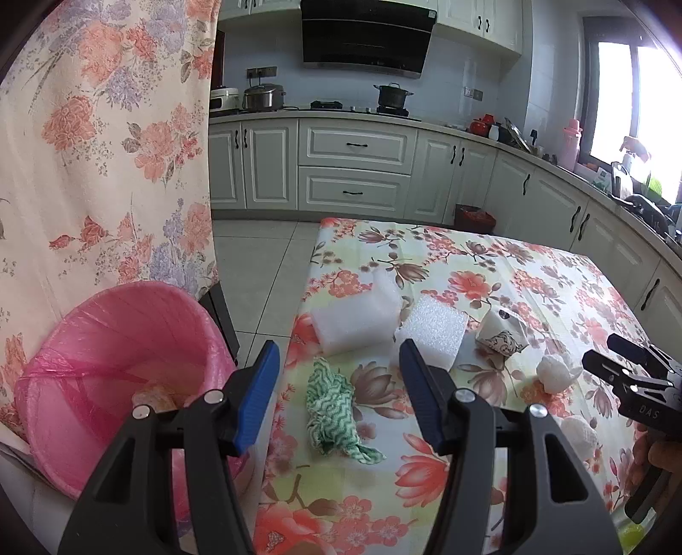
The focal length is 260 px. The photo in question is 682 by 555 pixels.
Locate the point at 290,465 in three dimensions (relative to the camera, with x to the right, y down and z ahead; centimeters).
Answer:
(-4.2, 15.5, 17.9)

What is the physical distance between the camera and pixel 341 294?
1.152 ft

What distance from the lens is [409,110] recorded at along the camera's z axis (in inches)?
67.41

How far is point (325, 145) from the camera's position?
148.8 cm

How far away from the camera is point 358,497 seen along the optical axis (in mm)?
160

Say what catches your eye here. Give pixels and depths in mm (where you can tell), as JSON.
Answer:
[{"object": "green-and-white wavy cloth", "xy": [332, 410], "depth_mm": 192}, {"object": "pink-lined bin", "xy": [106, 359]}]

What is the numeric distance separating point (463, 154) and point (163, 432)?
1.86m

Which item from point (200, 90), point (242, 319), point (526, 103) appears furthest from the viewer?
point (526, 103)

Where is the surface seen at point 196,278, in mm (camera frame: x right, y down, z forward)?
(-335, -5, 552)

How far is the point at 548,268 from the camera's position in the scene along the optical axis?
45.2 centimetres

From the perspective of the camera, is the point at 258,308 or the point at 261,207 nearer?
the point at 258,308

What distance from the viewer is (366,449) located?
175 millimetres

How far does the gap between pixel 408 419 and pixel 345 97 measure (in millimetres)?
2134

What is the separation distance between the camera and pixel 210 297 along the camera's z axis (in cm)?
68.0

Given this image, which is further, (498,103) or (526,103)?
(498,103)

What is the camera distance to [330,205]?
1.74 meters

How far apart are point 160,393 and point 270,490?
0.704 ft

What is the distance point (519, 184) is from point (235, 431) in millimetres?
1691
